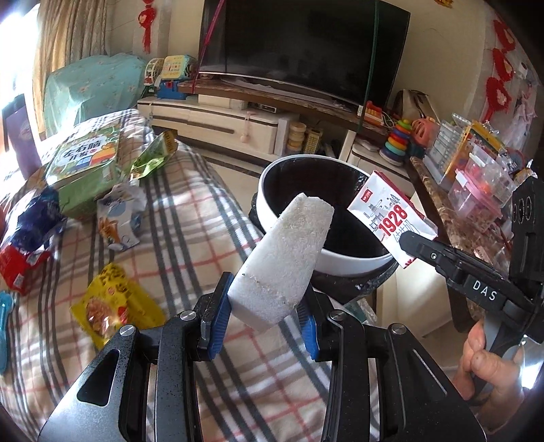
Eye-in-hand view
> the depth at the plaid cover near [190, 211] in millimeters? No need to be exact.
Approximately 224 millimetres.
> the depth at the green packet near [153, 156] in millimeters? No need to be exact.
Approximately 273 millimetres.
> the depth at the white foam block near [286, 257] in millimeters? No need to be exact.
Approximately 93 millimetres.
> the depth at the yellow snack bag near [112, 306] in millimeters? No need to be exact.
Approximately 105 millimetres.
